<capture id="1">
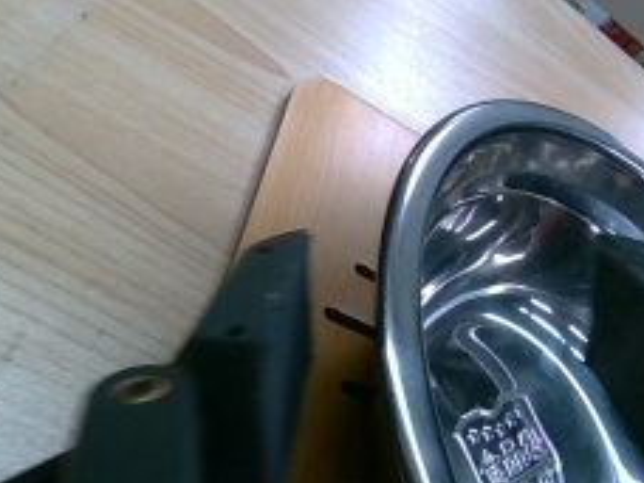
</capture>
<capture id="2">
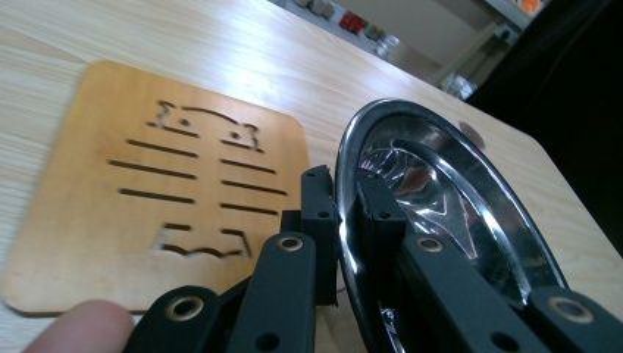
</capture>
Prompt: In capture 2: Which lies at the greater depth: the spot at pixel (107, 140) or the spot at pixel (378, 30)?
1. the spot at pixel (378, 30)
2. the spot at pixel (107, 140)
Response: 1

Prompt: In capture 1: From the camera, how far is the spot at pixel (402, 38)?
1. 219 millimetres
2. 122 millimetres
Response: 1

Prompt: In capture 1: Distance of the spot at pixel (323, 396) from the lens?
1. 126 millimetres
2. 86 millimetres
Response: 1

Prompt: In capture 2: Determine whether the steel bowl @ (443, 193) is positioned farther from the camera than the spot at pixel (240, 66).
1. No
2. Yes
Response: 1

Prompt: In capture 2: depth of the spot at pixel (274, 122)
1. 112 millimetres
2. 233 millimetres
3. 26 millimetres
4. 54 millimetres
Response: 2

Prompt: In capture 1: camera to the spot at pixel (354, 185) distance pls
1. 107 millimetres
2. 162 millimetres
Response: 2

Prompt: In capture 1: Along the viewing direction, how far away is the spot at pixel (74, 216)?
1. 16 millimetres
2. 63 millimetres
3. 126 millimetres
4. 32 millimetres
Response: 3

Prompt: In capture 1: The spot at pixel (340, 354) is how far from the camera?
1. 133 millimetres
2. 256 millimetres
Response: 1

